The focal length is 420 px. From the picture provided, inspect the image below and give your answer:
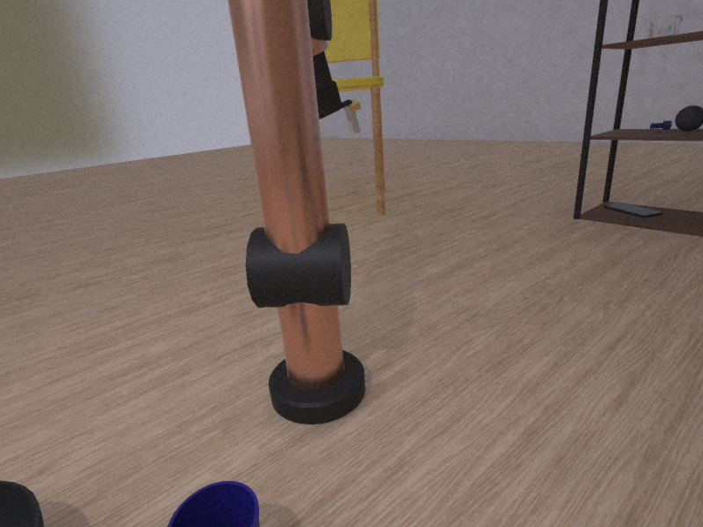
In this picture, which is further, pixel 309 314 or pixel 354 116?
pixel 354 116

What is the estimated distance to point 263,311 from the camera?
0.860m

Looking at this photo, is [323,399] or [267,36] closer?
[267,36]

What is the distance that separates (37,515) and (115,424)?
224 mm

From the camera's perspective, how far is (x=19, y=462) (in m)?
0.523

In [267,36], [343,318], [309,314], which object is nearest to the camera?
[267,36]

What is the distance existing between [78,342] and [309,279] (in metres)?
0.586

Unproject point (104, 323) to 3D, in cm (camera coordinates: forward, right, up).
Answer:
(86.6, -51.6, -12.5)

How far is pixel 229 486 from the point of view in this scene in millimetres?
371

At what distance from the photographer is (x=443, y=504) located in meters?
0.426

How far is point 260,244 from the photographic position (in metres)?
0.495

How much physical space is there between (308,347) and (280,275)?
0.107m

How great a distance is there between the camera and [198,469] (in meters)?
0.492

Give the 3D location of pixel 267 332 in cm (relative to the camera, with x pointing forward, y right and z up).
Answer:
(78.1, -15.9, -13.0)

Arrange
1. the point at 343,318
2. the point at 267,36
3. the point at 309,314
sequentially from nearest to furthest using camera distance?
the point at 267,36
the point at 309,314
the point at 343,318

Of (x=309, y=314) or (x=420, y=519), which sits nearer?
(x=420, y=519)

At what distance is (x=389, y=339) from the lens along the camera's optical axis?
72.6 centimetres

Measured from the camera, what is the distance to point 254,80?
422 millimetres

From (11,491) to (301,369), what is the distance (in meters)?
0.309

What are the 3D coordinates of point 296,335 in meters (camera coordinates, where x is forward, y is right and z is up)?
(0.529, -0.070, -0.092)

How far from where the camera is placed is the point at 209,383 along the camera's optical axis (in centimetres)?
64.7

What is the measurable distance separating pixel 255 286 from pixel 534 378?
1.366 feet

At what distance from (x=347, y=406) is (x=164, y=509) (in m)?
0.234
